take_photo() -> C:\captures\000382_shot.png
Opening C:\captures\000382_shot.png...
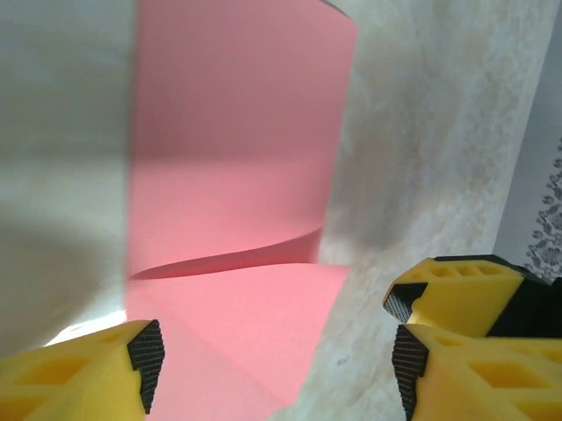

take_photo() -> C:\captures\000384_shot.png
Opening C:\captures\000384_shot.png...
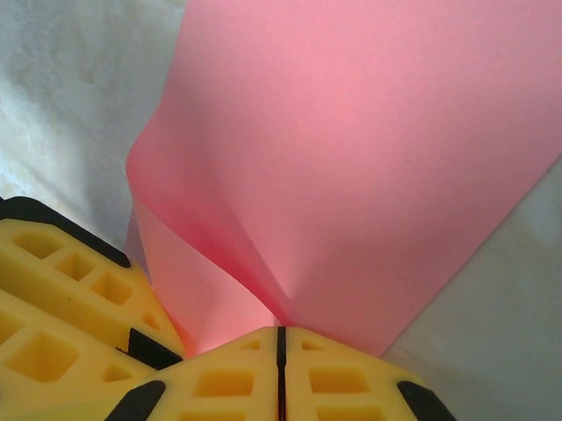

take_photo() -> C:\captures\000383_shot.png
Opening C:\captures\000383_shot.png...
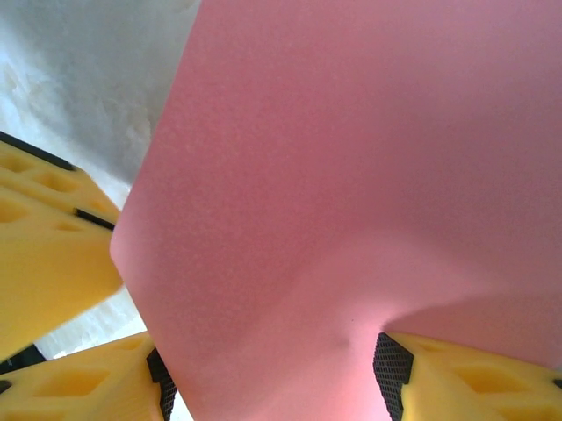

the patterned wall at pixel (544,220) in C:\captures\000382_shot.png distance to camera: 54.9 centimetres
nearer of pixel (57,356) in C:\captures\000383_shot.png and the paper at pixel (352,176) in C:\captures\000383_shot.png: the paper at pixel (352,176) in C:\captures\000383_shot.png
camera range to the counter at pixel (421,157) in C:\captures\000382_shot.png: 24.8 centimetres
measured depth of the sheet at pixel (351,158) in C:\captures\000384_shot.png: 7.9 centimetres
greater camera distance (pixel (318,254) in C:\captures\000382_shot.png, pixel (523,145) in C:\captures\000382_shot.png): pixel (523,145) in C:\captures\000382_shot.png
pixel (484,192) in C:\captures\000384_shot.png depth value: 6.5 centimetres
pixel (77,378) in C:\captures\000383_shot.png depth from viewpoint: 7.1 centimetres
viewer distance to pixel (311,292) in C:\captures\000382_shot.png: 18.4 centimetres
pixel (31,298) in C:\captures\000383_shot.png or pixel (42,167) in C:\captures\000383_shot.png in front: pixel (31,298) in C:\captures\000383_shot.png
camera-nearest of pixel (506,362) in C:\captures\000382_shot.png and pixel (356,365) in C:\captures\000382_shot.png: pixel (506,362) in C:\captures\000382_shot.png
